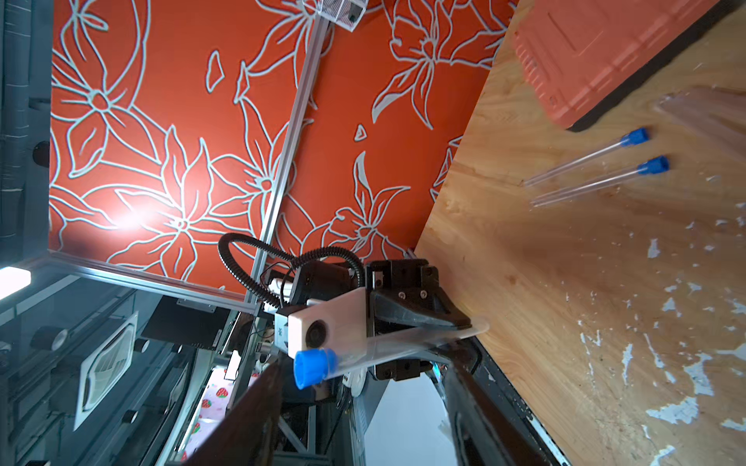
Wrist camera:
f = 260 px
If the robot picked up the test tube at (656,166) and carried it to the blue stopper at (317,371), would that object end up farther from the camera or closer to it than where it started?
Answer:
Closer
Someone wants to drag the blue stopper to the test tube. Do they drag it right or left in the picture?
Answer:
Right
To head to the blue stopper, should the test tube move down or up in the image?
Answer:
Down
